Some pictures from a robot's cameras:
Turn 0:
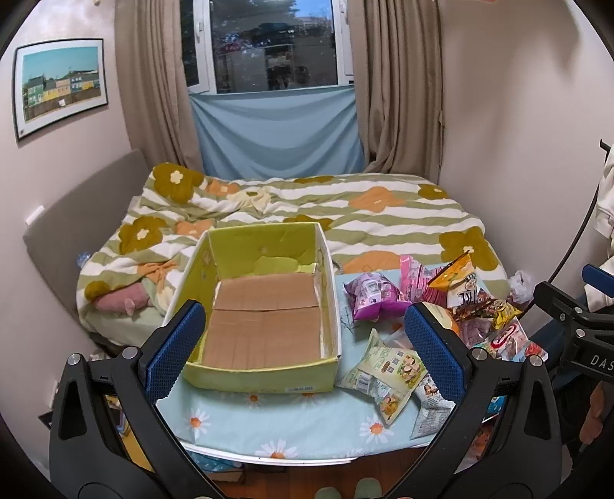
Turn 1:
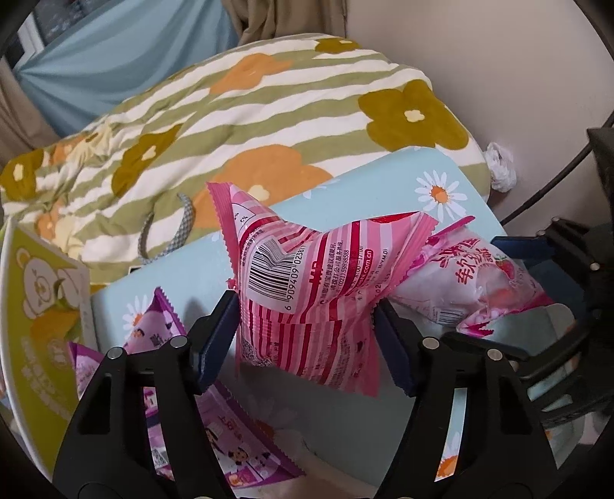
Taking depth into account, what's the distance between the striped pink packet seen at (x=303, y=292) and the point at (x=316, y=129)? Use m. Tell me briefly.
It's about 0.484 metres.
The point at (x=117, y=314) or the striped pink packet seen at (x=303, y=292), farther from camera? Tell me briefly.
I think the point at (x=117, y=314).
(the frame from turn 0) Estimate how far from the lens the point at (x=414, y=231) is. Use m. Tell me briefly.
Close to 0.955 metres.
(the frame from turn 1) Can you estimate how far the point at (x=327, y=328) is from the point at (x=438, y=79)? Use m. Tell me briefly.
About 0.973 metres apart.
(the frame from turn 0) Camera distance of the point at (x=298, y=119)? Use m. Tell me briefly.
Roughly 1.486 metres from the viewpoint.
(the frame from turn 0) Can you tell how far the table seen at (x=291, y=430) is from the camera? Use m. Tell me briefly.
Its depth is about 0.267 metres.
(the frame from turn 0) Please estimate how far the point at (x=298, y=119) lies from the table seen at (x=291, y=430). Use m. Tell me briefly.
It comes to 1.642 metres.
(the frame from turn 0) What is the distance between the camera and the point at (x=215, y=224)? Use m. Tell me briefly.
1.103 metres, roughly.
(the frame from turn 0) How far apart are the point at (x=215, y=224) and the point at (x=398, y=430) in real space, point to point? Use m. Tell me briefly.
~1.098 metres
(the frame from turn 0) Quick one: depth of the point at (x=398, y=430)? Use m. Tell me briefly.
Looks like 0.247 metres.
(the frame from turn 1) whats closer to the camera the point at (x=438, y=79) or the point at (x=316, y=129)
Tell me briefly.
That would be the point at (x=316, y=129).
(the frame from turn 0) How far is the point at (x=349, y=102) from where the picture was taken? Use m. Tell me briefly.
It's about 1.423 metres away.
